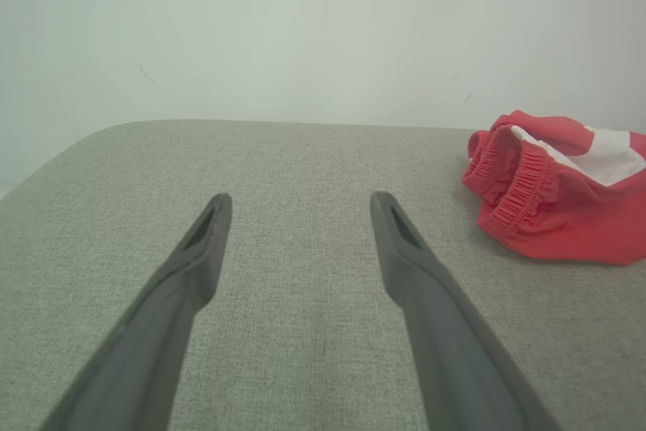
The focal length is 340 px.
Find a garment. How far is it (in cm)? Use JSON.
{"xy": [586, 188], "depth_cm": 22.1}
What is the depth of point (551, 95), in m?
0.610
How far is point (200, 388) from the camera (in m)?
0.183
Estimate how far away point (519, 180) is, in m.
0.227
